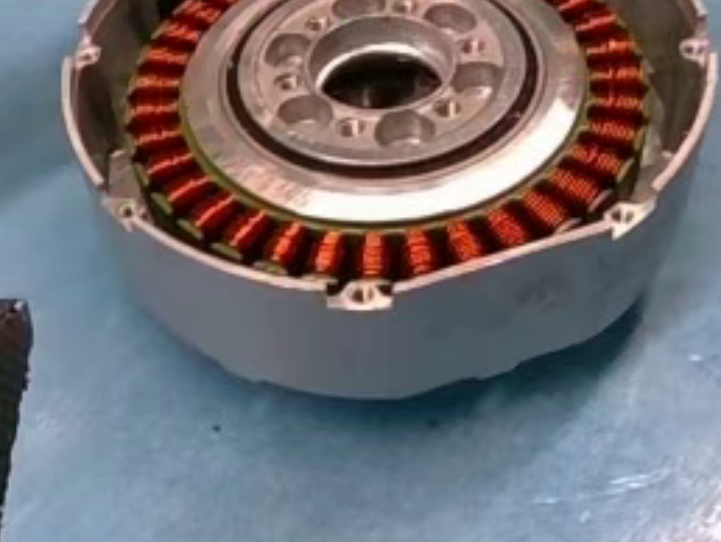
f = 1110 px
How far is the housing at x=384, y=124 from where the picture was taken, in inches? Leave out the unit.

6.3

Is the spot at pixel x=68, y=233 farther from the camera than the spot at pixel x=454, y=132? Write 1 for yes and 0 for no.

1

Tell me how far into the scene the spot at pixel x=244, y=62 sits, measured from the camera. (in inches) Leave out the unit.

6.7

